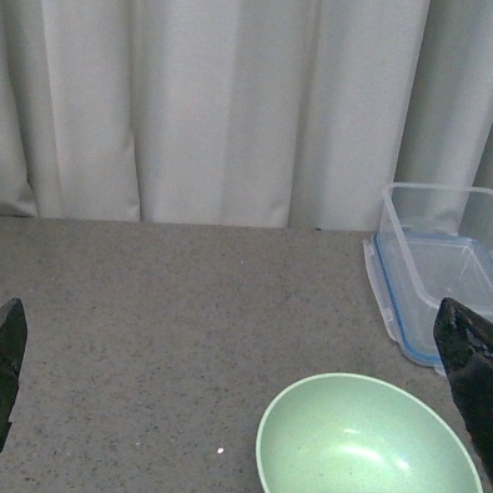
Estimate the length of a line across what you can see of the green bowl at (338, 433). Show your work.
True size ≈ 13.0 cm
Edges: (257, 433), (453, 433)
Size in pixels = 453 - 257 = 196 px
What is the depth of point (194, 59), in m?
0.535
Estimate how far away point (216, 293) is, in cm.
52.7
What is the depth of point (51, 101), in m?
0.565
